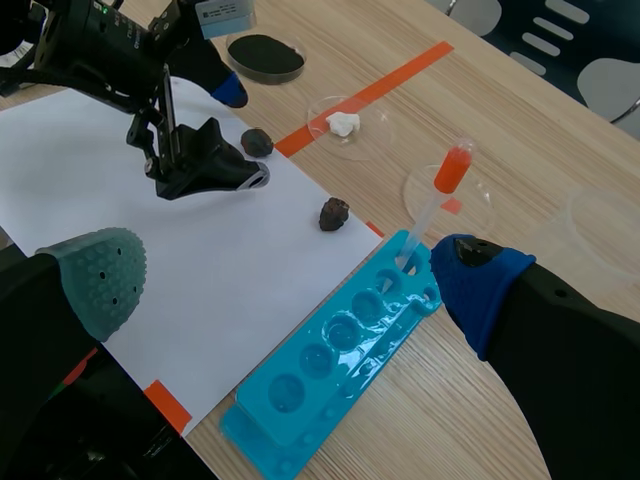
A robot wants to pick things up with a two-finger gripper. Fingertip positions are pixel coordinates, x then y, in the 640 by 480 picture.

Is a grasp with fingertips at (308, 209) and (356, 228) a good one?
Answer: Yes

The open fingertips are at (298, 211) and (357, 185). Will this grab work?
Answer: No

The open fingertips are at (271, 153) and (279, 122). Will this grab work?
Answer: No

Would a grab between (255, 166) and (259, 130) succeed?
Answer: Yes

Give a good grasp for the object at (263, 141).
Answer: [[226, 143], [285, 152]]

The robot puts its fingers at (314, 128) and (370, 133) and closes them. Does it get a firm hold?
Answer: Yes

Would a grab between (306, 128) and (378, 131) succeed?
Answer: Yes

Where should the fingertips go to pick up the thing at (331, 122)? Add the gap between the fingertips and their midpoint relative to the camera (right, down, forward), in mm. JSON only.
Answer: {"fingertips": [[324, 136], [363, 120]], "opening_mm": 52, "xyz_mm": [18, -111, 398]}

